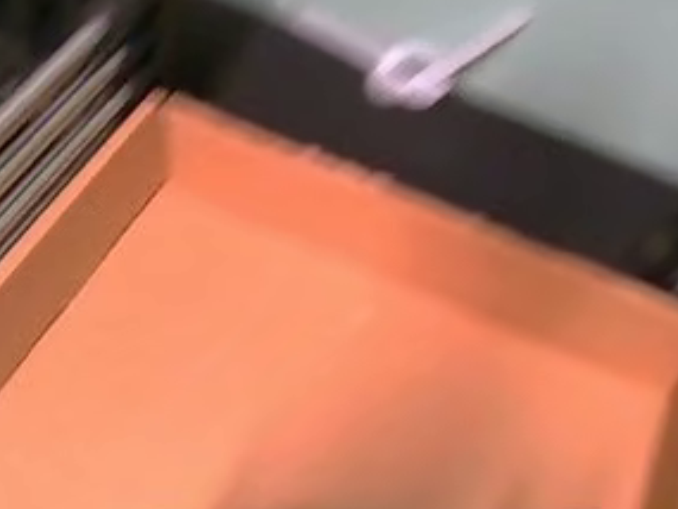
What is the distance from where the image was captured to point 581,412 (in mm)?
299

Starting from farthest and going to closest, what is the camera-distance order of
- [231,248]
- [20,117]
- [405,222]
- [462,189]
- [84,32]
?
[462,189] → [231,248] → [405,222] → [84,32] → [20,117]

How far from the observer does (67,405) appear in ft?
0.93

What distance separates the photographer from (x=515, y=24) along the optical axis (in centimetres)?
35.3

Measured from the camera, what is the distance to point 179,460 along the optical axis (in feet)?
0.90

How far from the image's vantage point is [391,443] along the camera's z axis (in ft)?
0.94

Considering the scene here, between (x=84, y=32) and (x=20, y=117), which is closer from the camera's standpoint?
(x=20, y=117)

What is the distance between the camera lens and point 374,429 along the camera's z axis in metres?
0.29

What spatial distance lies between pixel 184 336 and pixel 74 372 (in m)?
0.04

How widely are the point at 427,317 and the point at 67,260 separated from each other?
0.388 ft

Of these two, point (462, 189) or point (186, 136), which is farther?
point (462, 189)

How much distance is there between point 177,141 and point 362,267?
0.08 meters

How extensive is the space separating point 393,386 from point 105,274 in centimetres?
10.3

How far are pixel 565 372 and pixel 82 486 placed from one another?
0.511 feet

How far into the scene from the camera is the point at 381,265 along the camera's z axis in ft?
1.05

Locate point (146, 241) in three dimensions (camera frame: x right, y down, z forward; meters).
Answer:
(-0.067, -0.004, 0.324)

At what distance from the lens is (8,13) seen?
0.34 m

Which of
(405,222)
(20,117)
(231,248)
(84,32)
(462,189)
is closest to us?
(20,117)

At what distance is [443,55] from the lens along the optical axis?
0.38 metres

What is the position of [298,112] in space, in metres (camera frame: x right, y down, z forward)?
(-0.016, -0.056, 0.373)

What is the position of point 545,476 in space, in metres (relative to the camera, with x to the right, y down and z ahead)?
(0.063, 0.067, 0.283)

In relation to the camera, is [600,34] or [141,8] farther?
[600,34]

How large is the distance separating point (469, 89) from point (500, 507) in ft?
0.59
